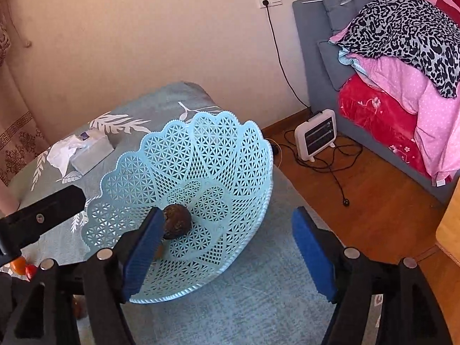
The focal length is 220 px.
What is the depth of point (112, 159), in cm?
38.8
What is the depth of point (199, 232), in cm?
20.5
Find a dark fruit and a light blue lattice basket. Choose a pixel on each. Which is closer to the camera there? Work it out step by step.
Dark fruit: at (178, 217), depth ≈ 20.4 cm
Light blue lattice basket: at (211, 164), depth ≈ 26.0 cm
Compare the depths: 20.4 < 26.0
Closer to the camera: dark fruit
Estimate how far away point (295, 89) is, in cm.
145.3
